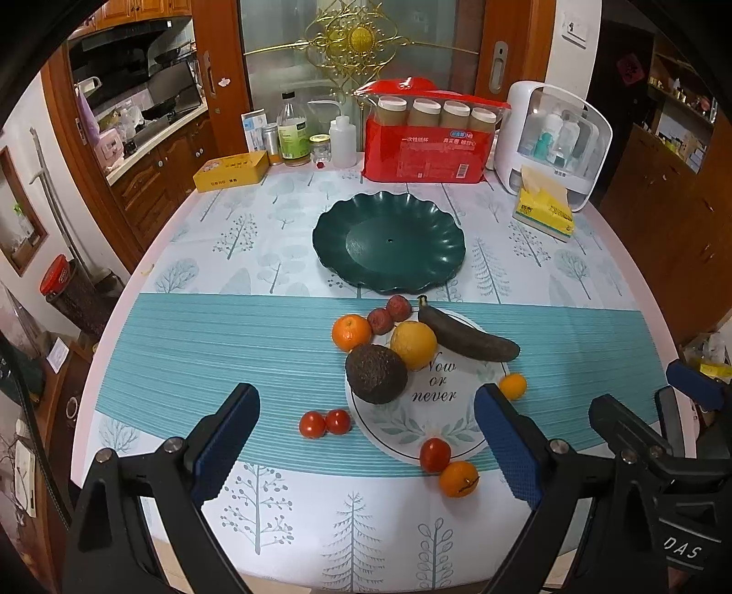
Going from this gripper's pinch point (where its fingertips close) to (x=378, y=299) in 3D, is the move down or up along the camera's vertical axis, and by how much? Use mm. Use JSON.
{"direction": "up", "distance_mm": 49}

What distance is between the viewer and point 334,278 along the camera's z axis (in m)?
0.41

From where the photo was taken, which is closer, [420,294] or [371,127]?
[420,294]

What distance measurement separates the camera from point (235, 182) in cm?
57.5

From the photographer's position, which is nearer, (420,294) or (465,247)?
(420,294)

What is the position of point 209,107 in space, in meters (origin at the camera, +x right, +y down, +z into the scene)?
(-0.443, -0.580, 0.558)

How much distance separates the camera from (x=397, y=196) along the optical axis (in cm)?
49.7

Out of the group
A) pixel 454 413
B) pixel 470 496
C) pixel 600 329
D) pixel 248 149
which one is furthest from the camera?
pixel 248 149

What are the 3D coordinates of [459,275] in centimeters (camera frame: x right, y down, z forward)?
(14.6, -5.3, 41.5)

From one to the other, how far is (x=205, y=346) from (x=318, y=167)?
0.50 metres

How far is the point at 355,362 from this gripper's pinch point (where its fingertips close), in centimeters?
15.0

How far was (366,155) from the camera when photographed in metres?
0.53

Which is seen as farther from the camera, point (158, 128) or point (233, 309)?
point (158, 128)

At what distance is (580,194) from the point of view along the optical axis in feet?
1.65

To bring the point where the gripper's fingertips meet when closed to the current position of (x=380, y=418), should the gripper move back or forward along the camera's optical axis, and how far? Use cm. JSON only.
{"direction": "forward", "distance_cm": 16.1}

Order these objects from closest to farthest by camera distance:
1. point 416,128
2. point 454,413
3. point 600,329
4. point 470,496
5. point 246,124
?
point 470,496 < point 454,413 < point 600,329 < point 416,128 < point 246,124

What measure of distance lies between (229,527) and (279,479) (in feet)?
0.29

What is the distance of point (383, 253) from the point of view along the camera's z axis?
43.1 centimetres

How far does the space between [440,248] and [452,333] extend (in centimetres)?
17.3

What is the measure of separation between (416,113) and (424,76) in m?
0.26

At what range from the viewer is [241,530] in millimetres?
208

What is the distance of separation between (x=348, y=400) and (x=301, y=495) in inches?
4.73

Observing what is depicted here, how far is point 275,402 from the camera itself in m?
0.30

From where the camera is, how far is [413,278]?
0.40m

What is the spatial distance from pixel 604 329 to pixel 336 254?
0.47 meters

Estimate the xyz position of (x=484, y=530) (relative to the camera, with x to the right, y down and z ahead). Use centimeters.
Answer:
(12.8, 23.4, 21.0)

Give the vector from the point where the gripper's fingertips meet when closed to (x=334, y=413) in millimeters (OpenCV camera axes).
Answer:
(-31, 71, 144)
